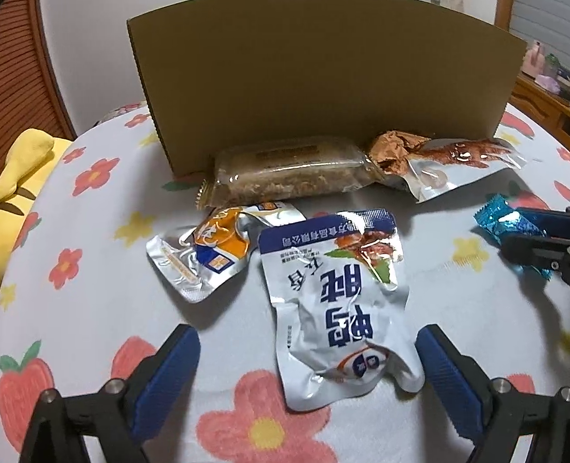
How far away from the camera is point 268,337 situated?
113mm

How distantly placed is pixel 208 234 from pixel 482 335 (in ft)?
0.478

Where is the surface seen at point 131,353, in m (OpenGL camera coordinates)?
(-0.076, -0.057, -0.108)

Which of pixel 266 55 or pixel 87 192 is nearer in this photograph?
pixel 266 55

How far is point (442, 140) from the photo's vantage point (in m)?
0.191

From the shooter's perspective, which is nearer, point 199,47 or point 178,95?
point 199,47

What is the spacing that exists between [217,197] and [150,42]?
0.102 m

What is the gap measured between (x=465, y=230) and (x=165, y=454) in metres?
0.200

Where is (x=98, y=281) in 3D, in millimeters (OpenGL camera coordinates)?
(-114, -27, -137)

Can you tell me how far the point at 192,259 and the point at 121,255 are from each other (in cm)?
6.1

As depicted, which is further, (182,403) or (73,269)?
(73,269)

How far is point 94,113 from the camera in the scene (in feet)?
5.119

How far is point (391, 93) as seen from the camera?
168mm

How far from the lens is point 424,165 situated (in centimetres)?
15.7

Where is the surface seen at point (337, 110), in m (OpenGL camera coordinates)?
(0.034, 0.084, -0.175)

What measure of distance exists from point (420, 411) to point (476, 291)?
72mm

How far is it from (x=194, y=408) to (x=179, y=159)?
6.17 inches

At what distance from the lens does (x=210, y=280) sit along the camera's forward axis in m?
0.118

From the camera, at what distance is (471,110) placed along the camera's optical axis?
0.606 ft

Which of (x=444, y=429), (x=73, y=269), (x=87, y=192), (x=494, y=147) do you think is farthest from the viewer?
(x=87, y=192)

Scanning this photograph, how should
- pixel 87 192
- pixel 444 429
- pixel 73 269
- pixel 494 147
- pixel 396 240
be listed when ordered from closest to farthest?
1. pixel 444 429
2. pixel 396 240
3. pixel 73 269
4. pixel 494 147
5. pixel 87 192

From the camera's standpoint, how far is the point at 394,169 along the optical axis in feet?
0.517

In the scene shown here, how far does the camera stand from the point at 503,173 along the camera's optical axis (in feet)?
0.597
